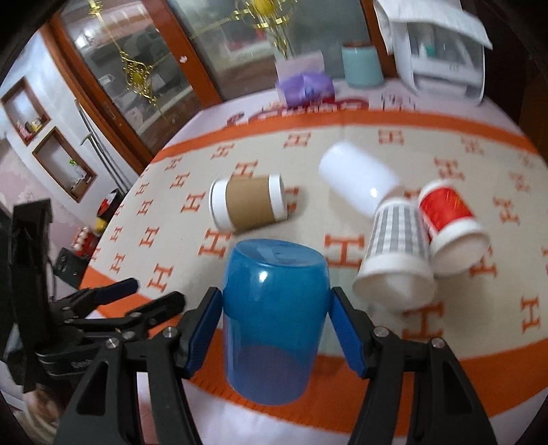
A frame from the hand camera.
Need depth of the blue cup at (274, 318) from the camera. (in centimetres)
Relative to the camera, the blue cup at (274, 318) sits at a depth of 10.0 cm.
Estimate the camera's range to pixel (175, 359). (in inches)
Seen from the camera, pixel (175, 359) lies at a depth of 2.6 in.
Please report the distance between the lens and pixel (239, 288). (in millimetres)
Pixel (239, 288) appears at a camera distance of 107 mm.
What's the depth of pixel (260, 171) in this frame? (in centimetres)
Looking through the camera, pixel (260, 171) is about 34.3 cm away.
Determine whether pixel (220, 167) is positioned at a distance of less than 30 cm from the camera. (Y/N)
N
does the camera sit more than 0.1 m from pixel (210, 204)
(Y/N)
Y
